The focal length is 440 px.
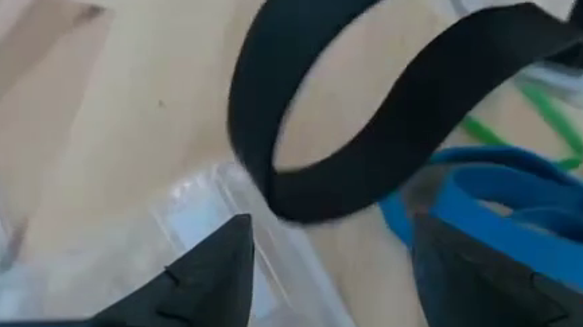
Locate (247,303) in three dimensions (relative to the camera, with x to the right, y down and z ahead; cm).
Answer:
(-1.0, 3.0, 9.4)

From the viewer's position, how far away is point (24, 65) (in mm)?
167

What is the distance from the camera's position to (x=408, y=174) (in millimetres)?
93

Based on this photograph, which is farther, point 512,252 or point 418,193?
point 418,193

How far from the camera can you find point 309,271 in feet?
0.522

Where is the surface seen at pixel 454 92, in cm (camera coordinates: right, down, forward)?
(3.4, -1.5, 9.0)

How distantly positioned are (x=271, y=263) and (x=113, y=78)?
94 mm

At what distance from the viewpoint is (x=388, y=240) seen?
0.554ft

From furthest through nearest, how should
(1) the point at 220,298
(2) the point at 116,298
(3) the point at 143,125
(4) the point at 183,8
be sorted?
(4) the point at 183,8 > (3) the point at 143,125 > (2) the point at 116,298 > (1) the point at 220,298

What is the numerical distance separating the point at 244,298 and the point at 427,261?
1.58 inches

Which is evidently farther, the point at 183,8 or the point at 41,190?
the point at 183,8

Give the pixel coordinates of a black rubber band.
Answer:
(407, 74)

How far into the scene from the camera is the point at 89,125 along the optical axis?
164 millimetres

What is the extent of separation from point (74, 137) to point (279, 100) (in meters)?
0.116

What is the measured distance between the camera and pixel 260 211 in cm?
16.3

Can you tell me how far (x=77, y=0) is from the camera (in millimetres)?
181

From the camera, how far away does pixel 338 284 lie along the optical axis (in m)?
0.159

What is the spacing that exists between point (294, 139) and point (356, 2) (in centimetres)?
10.8
